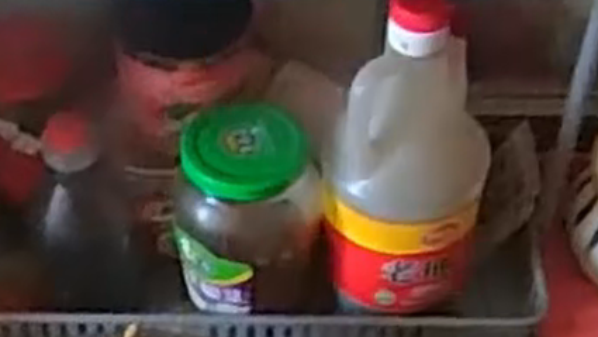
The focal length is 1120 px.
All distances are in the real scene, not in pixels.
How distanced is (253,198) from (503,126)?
0.21m

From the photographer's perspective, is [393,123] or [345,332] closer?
[393,123]

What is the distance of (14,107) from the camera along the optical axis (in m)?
0.62

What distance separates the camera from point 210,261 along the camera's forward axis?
23.40 inches

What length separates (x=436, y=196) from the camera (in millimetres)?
570

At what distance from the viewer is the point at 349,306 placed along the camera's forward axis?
2.050 feet

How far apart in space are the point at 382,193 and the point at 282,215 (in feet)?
0.17

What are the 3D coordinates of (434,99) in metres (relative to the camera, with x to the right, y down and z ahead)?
(0.067, -0.034, 0.555)

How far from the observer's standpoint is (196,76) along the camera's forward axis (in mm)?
594

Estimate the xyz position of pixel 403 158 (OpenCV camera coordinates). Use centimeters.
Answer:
(5.2, -0.5, 56.5)

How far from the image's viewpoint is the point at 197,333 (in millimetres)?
624

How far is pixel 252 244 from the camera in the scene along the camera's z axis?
589 millimetres

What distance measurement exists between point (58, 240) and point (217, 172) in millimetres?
103

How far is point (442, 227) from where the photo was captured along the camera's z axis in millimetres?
577

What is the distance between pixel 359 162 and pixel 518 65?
30.2 cm

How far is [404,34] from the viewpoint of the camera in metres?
0.53

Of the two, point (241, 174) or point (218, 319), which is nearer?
point (241, 174)

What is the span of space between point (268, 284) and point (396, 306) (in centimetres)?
7.2

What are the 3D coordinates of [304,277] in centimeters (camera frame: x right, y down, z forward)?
(0.3, 5.9, 61.3)

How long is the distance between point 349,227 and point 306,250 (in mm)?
29

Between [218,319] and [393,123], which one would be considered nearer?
[393,123]
